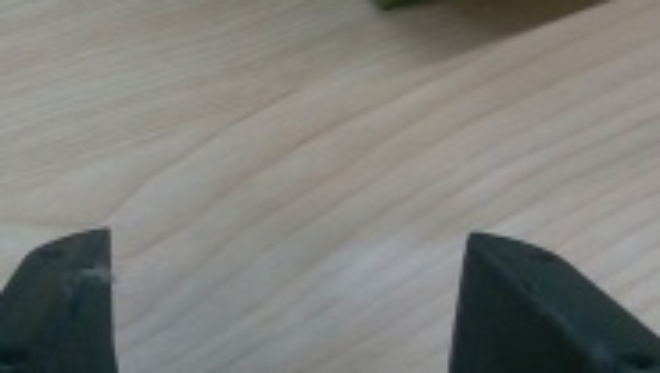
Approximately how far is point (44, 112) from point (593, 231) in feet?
0.415

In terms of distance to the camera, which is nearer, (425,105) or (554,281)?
(554,281)

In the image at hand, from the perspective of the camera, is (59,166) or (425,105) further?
(425,105)

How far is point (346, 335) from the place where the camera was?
159 mm

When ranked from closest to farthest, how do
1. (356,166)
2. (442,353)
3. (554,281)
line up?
(554,281) → (442,353) → (356,166)

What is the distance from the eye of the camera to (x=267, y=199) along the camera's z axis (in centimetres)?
17.3

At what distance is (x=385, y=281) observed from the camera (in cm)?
16.7

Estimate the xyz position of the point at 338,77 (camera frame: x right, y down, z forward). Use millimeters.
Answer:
(1, -26, 195)

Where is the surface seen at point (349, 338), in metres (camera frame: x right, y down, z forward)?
(0.004, 0.031, 0.159)

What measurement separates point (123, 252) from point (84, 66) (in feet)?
0.168

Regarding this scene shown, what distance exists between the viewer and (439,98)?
196 mm

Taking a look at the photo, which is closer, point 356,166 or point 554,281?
point 554,281

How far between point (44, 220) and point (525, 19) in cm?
13.2

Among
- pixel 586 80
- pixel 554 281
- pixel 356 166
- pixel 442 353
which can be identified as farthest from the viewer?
pixel 586 80

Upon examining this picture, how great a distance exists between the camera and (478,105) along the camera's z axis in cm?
19.7

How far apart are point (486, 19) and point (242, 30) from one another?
0.207 feet

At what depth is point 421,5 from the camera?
21.2cm

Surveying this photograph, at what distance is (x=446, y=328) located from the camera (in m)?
0.164

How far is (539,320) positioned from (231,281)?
0.086 m

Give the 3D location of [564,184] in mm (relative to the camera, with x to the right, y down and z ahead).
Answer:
(53, 0, 189)

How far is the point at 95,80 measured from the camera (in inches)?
7.18

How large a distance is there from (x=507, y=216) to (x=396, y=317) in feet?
0.121

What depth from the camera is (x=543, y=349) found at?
0.086 meters
